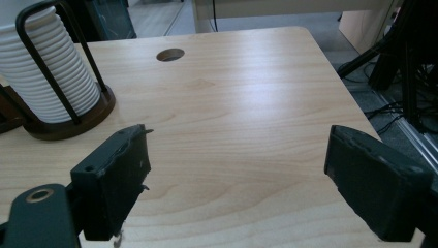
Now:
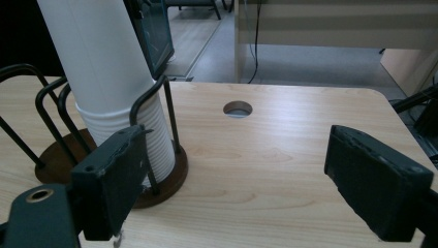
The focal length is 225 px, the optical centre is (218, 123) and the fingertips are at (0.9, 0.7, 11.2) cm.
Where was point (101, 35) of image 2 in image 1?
out of view
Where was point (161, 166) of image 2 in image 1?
[82, 102]
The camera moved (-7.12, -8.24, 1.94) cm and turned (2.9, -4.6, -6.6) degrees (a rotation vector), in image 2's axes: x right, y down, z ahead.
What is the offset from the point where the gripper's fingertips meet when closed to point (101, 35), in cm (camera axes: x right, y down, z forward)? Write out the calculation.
Match in image 1: out of view, so can't triangulate
Depth by eye: about 16.0 cm
Right of the camera = (x - centre x) * depth / focal length = (101 - 218) * 16.0 / 225 = -8.3 cm
Down from the camera = (y - centre y) * depth / focal length = (35 - 123) * 16.0 / 225 = -6.3 cm
From the fingertips = (right, down, depth) - fingertips = (-8.3, -6.3, 16.0) - (0.9, 0.7, 11.2) = (-9.2, -7.0, 4.8) cm
Between the fingers? no
